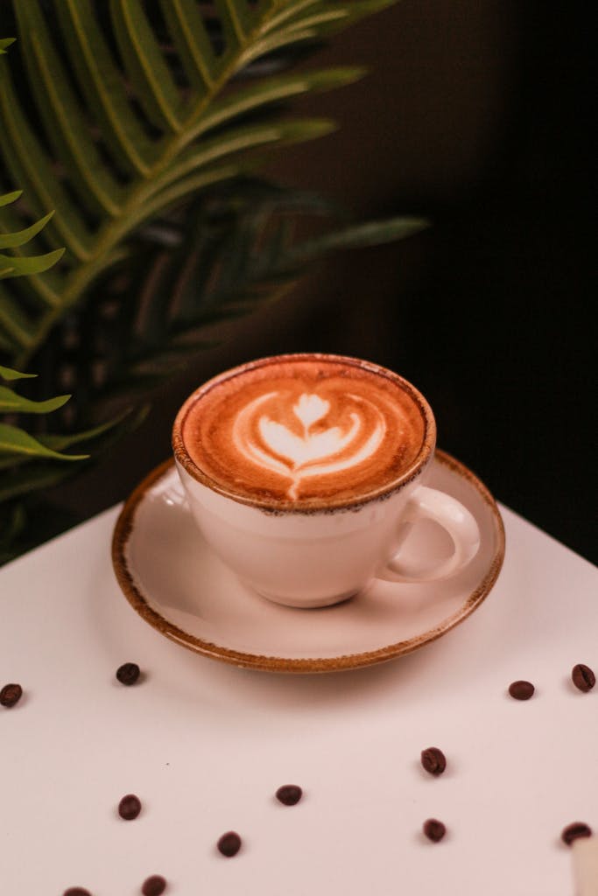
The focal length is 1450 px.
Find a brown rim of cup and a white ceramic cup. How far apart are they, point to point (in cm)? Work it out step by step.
Brown rim of cup: pixel (306, 505), depth: about 50.8 cm
White ceramic cup: pixel (326, 532), depth: about 51.3 cm
Difference across the image: about 1.2 cm
Depth difference = 51.3 - 50.8 = 0.5 cm
Total distance = sqrt(difference across the image^2 + depth difference^2) = sqrt(1.2^2 + 0.5^2) = 1.3 cm
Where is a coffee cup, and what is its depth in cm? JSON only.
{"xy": [314, 477], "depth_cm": 53.7}
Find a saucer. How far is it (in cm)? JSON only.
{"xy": [287, 631], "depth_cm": 54.2}
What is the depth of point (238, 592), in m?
0.565
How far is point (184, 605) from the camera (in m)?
0.550
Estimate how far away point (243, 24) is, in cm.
61.1
